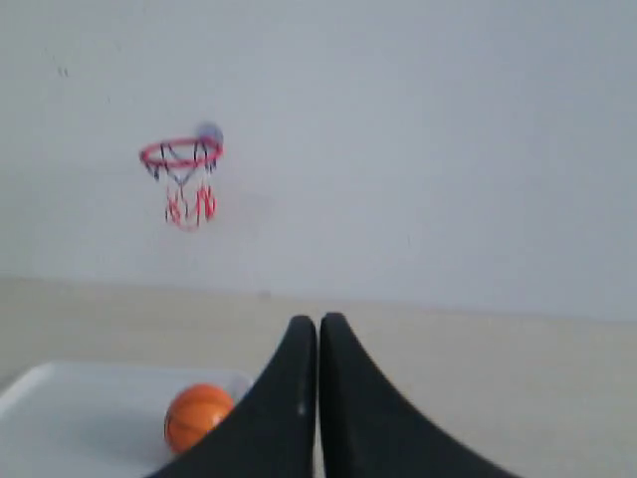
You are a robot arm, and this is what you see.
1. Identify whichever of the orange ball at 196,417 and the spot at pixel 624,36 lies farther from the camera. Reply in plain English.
It would be the spot at pixel 624,36.
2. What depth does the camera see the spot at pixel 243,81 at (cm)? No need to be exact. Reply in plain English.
Approximately 65 cm.
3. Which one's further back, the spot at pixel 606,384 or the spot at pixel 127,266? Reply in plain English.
the spot at pixel 127,266
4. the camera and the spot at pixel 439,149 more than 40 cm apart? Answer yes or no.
yes
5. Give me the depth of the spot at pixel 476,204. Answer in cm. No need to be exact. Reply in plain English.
The spot at pixel 476,204 sits about 64 cm away.
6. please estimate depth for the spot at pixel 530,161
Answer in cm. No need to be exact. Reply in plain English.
Its depth is about 62 cm.
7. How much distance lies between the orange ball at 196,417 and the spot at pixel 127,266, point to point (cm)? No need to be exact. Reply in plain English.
Roughly 43 cm in a straight line.
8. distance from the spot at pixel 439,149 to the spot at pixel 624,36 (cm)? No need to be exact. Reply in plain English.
The distance is about 23 cm.
